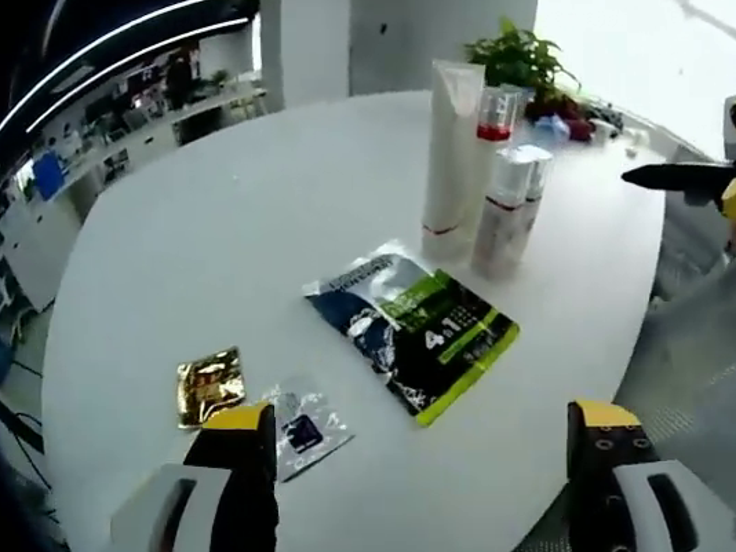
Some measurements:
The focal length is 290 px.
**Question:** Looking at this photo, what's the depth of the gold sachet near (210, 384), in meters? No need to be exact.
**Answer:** Around 0.20m

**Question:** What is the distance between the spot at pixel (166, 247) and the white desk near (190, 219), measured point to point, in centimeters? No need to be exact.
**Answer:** Around 7cm

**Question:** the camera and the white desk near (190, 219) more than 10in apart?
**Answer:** Yes

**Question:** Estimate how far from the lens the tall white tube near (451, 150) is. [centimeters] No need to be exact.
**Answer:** Around 21cm

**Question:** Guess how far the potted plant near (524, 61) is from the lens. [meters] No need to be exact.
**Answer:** Around 0.64m

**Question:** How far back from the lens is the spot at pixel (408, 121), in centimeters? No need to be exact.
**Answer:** Around 71cm

